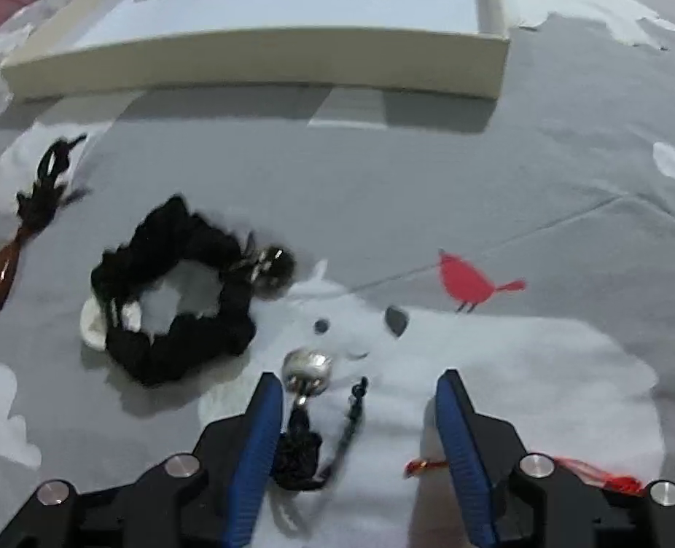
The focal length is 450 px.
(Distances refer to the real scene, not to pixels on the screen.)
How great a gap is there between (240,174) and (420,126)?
82mm

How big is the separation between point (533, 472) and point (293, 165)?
0.15 metres

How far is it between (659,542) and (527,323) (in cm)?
9.4

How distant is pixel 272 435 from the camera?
0.10 metres

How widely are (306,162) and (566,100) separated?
0.14 metres

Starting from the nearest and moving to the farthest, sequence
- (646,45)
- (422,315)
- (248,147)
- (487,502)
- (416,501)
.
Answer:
(487,502) < (416,501) < (422,315) < (248,147) < (646,45)

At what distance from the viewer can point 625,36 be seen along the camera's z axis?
23.3 cm

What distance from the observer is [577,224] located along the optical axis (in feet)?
0.51

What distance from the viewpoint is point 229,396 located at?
13.3 cm

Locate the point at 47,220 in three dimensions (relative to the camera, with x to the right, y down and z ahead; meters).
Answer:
(-0.140, -0.025, 0.183)

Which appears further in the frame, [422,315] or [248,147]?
[248,147]

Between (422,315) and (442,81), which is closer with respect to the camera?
(422,315)

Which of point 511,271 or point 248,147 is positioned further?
point 248,147

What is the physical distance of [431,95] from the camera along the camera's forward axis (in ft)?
0.67

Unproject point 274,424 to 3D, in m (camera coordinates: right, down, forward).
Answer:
(-0.016, 0.037, 0.106)

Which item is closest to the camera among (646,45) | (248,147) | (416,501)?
(416,501)

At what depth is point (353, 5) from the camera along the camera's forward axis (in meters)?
0.27

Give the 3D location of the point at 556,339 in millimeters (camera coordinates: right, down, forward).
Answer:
(71, 21, 132)

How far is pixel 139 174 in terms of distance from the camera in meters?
0.19

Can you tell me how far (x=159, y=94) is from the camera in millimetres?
229

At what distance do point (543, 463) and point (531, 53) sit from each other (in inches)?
9.30

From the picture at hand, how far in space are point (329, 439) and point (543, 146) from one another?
0.15 metres

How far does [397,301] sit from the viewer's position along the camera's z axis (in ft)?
0.48
